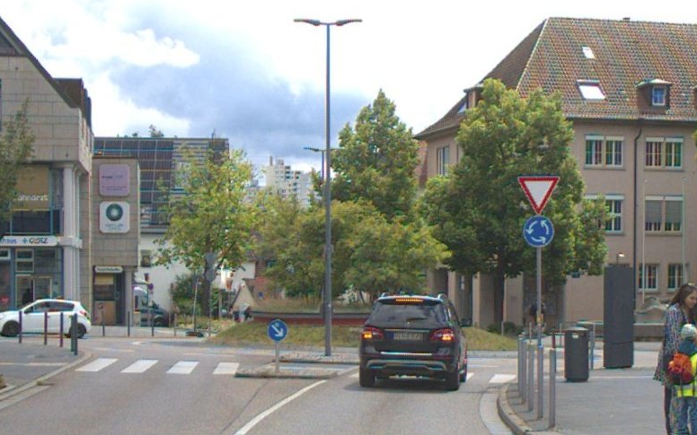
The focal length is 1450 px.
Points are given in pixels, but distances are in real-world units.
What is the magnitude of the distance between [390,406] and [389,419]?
278 cm

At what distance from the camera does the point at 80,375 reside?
30291mm

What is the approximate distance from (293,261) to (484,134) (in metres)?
24.3

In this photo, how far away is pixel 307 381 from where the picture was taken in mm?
28386

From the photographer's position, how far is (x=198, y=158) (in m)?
79.3

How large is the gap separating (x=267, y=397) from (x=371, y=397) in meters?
1.81

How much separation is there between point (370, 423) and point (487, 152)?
54421 mm

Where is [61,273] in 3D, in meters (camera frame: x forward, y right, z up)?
(66.42, -13.14, -2.45)

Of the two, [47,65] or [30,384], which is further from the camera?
[47,65]

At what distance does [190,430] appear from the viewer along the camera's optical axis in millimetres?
18151

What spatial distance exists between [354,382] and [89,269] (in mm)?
46866

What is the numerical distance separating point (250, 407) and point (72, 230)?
4375 centimetres

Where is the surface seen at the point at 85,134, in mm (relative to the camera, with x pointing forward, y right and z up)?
(68770, -12372, 3688)

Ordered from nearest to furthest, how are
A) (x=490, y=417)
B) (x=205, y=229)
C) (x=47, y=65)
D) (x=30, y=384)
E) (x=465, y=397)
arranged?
1. (x=490, y=417)
2. (x=465, y=397)
3. (x=30, y=384)
4. (x=47, y=65)
5. (x=205, y=229)

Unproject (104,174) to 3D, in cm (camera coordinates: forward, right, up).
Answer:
(7671, -1282, 214)

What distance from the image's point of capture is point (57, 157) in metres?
64.3

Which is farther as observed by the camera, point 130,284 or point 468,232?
point 130,284

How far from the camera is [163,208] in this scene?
77905 mm

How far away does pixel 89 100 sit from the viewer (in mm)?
72531

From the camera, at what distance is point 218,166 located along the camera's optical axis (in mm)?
77512

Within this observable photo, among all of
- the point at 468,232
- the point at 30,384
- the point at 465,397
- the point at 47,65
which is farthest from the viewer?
the point at 468,232

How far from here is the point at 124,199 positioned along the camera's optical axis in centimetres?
7705

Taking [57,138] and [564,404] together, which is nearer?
[564,404]
